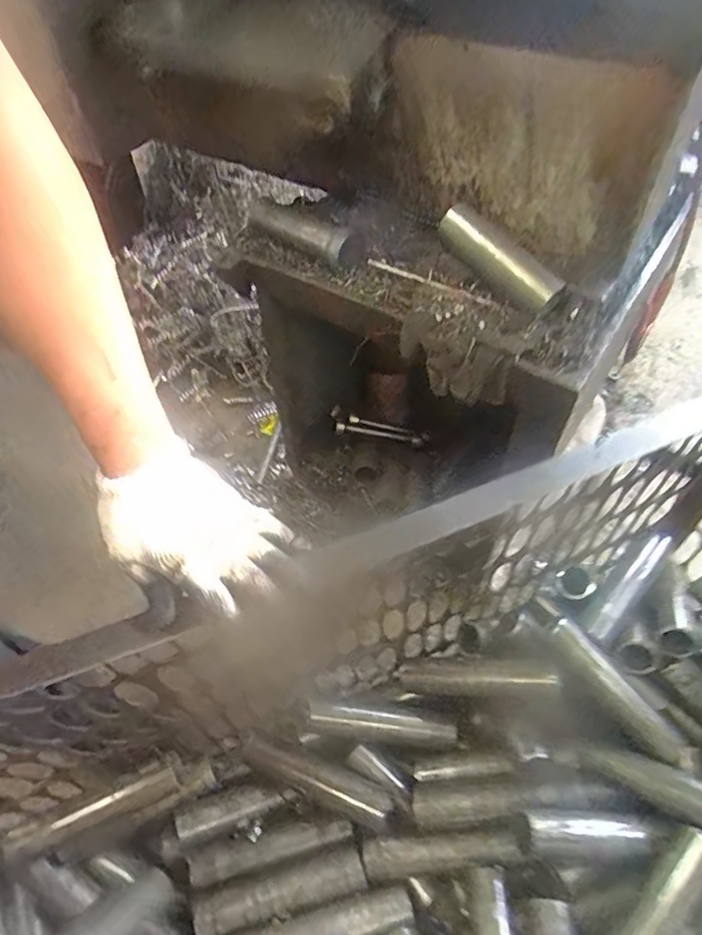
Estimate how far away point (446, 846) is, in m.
0.592
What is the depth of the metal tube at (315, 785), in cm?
66.3
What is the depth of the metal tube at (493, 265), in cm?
67.7
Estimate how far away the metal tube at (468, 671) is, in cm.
66.7
